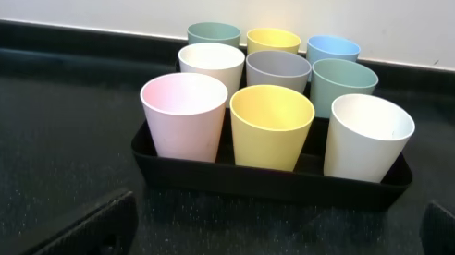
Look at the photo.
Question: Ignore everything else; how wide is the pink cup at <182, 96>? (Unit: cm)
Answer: Best guess: 6.7 centimetres.

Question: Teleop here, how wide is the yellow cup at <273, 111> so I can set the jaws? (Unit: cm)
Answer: About 6.7 centimetres across.

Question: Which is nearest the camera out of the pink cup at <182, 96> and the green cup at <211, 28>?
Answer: Going with the pink cup.

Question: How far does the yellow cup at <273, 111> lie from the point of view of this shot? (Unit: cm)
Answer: The depth is 31.5 centimetres.

